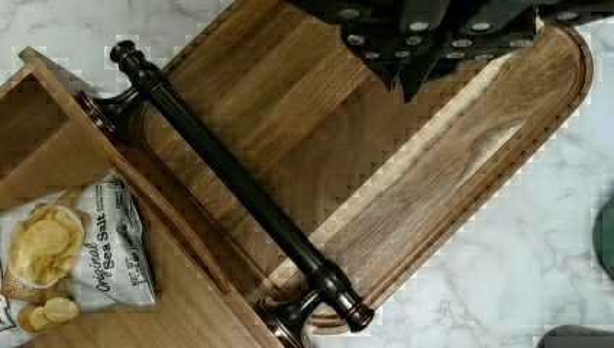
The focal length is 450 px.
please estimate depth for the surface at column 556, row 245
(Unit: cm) 42.1
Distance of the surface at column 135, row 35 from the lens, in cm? 46.6
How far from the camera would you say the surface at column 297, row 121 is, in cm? 44.2
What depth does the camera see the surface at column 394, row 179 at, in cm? 42.9
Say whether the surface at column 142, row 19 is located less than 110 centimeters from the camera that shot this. yes
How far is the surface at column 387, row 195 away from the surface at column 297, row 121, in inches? 4.5
